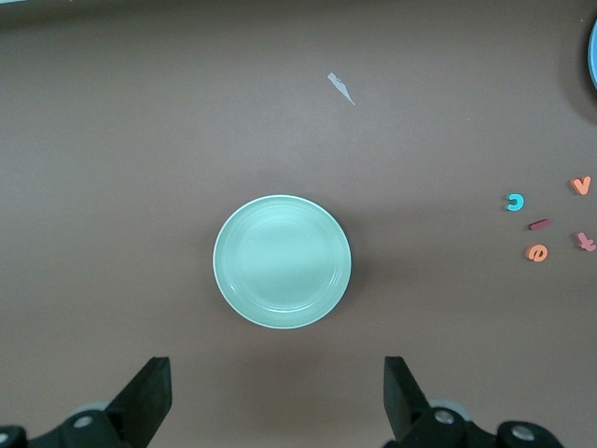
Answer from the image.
1. What is the forward (approach-axis) distance from the jaw tips to the green plate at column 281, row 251?
A) 0.371 m
B) 1.614 m
C) 0.773 m
D) 0.178 m
A) 0.371 m
2. pointing line of jaws within 0.01 m of the green plate
A) No
B) Yes
A) No
